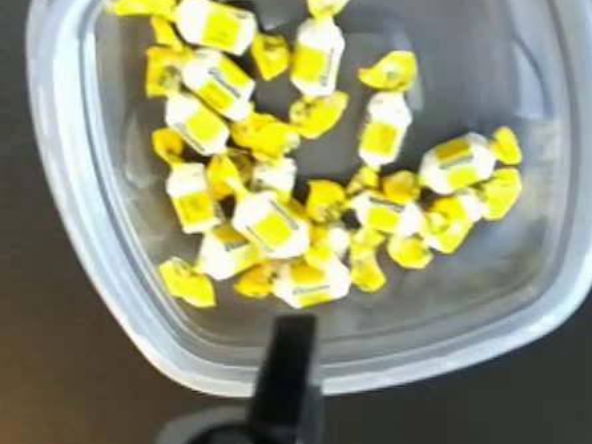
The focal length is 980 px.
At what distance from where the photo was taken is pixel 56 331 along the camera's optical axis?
38.6cm

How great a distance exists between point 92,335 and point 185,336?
0.173 feet

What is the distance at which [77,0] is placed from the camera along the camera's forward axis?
0.301 meters

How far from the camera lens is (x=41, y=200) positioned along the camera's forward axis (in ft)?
1.175

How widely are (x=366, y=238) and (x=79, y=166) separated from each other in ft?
0.333

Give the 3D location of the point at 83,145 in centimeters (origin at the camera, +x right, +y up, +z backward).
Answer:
(-6.7, 2.4, -32.1)

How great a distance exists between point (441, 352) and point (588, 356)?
0.281ft

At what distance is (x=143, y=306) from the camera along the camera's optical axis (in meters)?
0.341

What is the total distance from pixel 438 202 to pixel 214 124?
0.083 metres

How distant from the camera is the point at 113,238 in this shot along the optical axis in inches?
13.10

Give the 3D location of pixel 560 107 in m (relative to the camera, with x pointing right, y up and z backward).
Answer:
(0.089, 0.039, -0.322)

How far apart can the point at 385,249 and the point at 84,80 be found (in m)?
0.119

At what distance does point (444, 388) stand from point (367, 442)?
42 mm

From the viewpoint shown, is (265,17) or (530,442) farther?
(530,442)

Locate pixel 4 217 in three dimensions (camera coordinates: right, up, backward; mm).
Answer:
(-102, 1, -360)

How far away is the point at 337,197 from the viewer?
344 mm

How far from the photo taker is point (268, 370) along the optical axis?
0.452ft

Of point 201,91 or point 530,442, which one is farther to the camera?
point 530,442

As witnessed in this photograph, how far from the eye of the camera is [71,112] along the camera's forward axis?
316 mm

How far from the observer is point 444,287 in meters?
0.365
